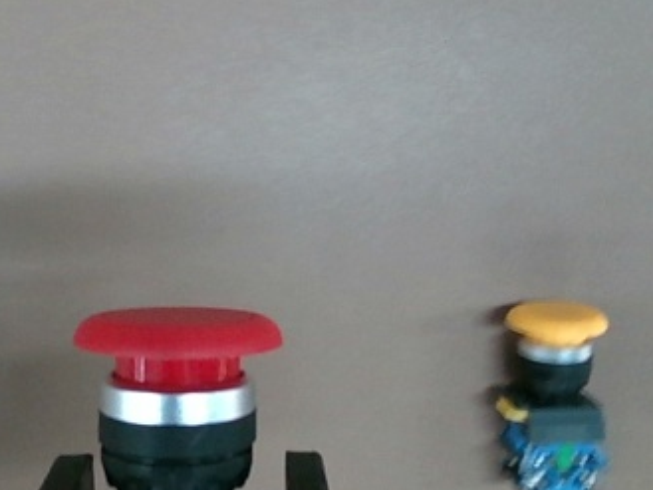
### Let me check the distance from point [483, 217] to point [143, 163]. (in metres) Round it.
0.14

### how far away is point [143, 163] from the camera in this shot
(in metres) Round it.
0.31

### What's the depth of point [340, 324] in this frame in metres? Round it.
0.33

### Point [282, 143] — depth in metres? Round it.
0.32

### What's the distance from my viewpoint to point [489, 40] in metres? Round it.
0.33

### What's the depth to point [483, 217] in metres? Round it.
0.34

